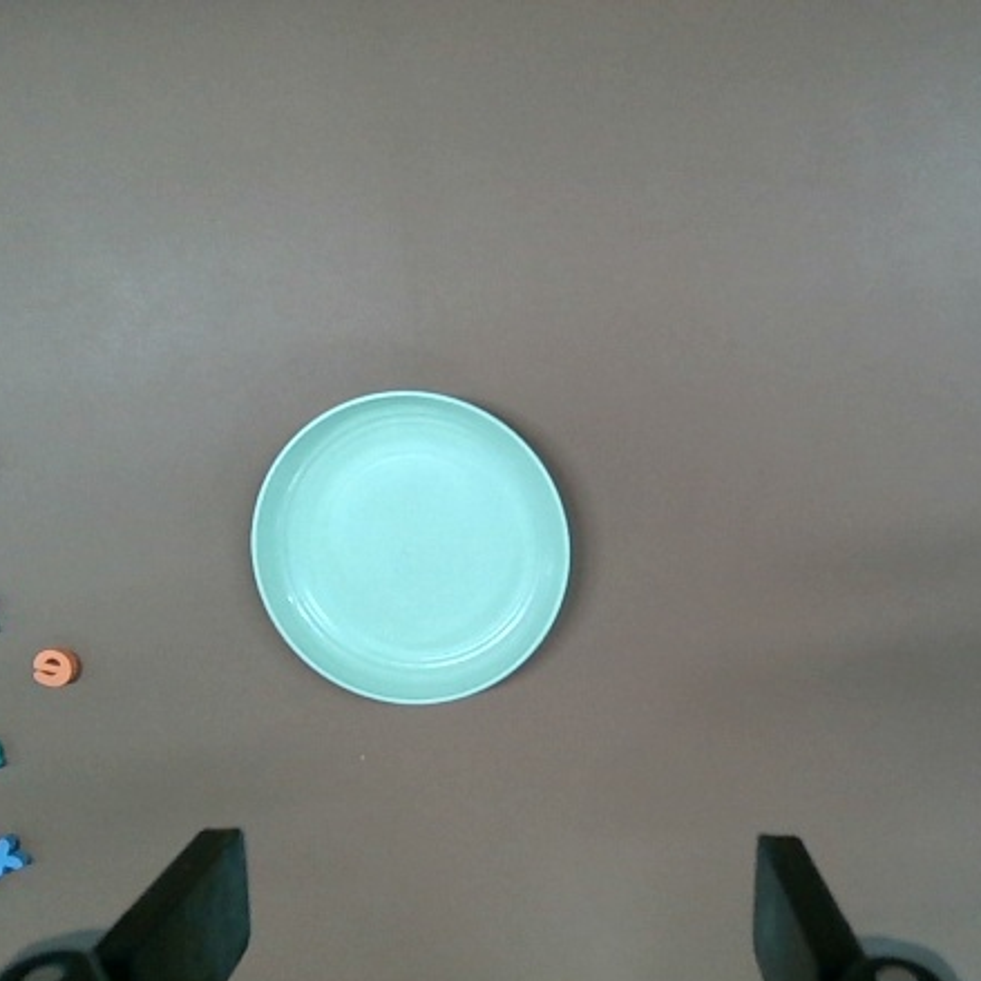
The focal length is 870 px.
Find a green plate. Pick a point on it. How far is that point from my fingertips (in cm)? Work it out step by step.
Where the fingertips would meet: at (509, 854), depth ~ 16.4 cm
Green plate: at (410, 519), depth ~ 55.7 cm
Forward = object depth - fingertip depth = 55.7 - 16.4 = 39.3 cm
Right of the fingertips ~ -9.0 cm
Down from the fingertips ~ -7.3 cm
Distance = sqrt(forward**2 + right**2 + down**2) = sqrt(39.3**2 + (-9.0)**2 + (-7.3)**2) = 41.0 cm
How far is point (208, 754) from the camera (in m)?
0.591
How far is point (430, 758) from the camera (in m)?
0.591
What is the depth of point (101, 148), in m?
0.521
